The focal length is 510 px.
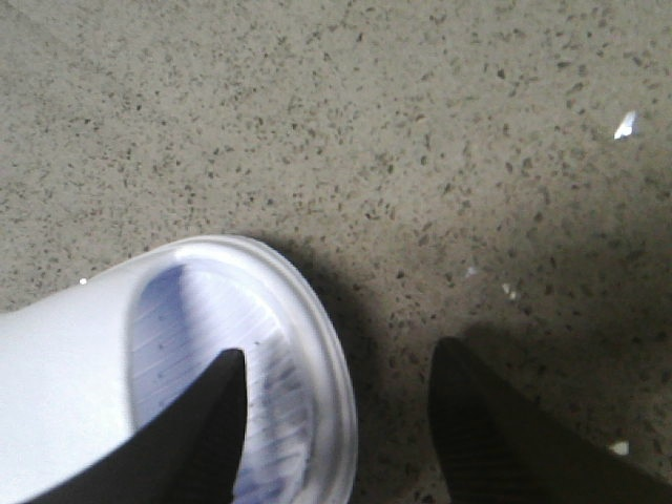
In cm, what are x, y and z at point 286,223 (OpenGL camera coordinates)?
(-1.8, 0.6, -17.0)

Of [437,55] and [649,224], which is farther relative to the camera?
[437,55]

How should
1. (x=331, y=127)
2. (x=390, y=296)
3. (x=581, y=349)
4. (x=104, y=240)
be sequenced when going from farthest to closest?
(x=104, y=240)
(x=331, y=127)
(x=390, y=296)
(x=581, y=349)

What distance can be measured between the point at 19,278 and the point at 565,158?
0.22 meters

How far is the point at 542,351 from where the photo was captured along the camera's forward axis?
0.414 ft

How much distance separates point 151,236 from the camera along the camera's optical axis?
0.20 meters

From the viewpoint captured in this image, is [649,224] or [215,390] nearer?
[215,390]

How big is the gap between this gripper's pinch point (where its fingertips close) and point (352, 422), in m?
0.01

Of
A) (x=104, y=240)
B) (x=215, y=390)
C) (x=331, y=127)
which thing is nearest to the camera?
(x=215, y=390)

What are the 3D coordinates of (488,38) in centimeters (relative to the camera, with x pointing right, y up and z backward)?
(4.5, 6.2, -15.8)

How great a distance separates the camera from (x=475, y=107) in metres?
0.15

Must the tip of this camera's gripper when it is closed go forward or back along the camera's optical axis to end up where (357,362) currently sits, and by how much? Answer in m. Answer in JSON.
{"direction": "forward", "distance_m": 0.028}

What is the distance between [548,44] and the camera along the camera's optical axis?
0.488 feet

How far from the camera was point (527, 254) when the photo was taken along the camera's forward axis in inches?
5.28

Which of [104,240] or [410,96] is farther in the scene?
[104,240]

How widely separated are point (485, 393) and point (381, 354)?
0.187 ft

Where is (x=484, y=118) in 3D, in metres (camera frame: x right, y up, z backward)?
(0.042, 0.036, -0.151)

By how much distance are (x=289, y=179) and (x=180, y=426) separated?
10.7 centimetres

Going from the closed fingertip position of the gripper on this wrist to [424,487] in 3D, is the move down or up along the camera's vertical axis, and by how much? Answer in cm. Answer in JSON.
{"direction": "down", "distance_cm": 3.0}

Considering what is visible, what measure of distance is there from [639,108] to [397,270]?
7.5cm

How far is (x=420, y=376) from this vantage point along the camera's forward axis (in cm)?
13.7

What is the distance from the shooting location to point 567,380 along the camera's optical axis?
122mm

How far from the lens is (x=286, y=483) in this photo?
0.12 m

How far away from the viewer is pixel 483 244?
0.14m

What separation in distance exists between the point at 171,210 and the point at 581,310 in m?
0.14

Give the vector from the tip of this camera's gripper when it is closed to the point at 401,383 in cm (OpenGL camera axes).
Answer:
(1.6, -0.7, -2.1)
